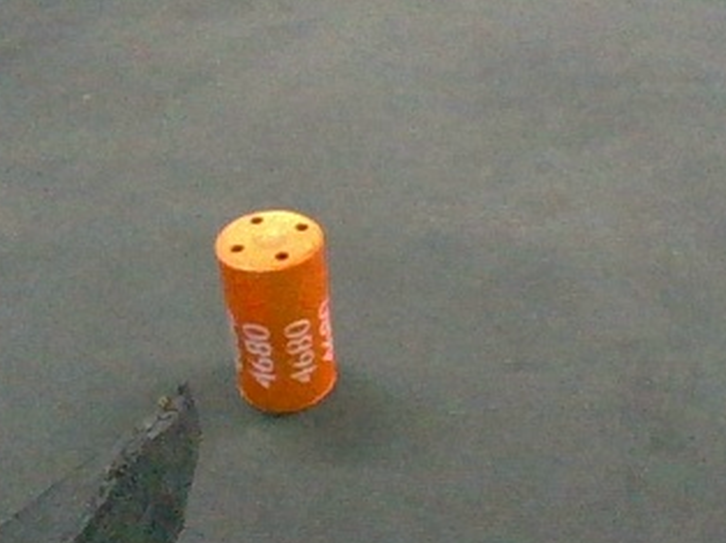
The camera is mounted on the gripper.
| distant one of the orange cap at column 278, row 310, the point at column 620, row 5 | the point at column 620, row 5 |
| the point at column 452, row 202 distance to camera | 59 cm |
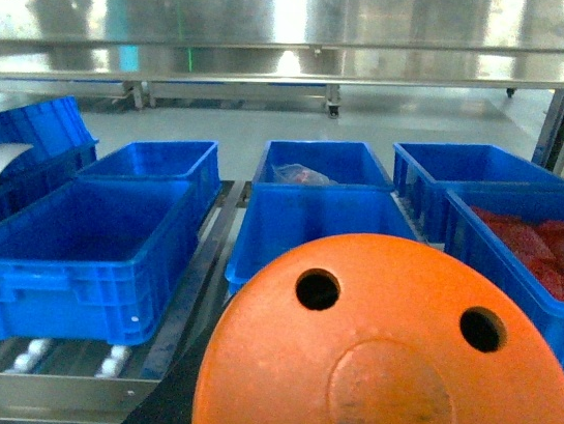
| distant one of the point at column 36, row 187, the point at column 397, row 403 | the point at column 36, row 187 |
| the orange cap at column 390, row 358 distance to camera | 8 cm |
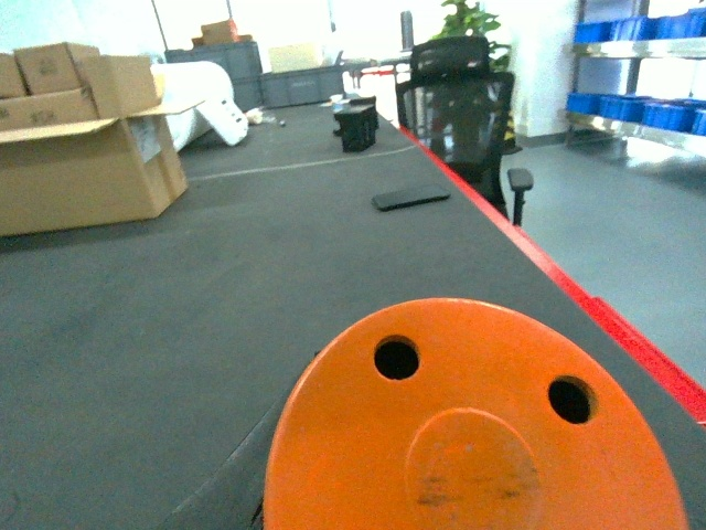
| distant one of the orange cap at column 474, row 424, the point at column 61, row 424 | the point at column 61, row 424 |
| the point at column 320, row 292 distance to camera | 71 cm |
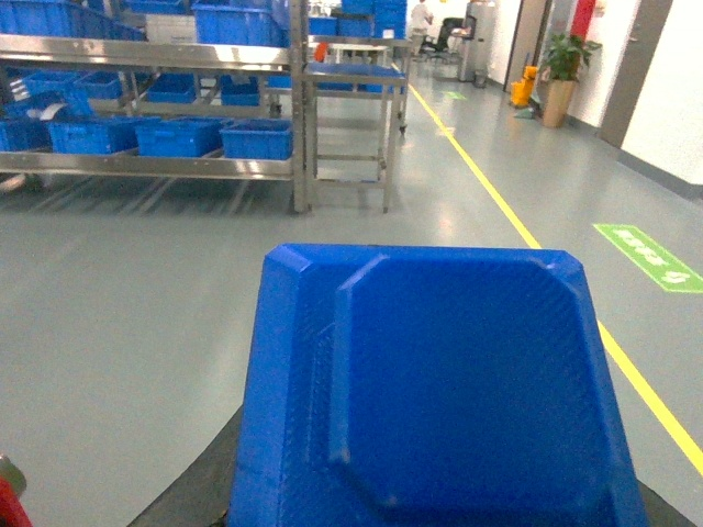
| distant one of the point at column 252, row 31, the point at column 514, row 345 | the point at column 252, row 31 |
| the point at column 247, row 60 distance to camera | 209 cm |
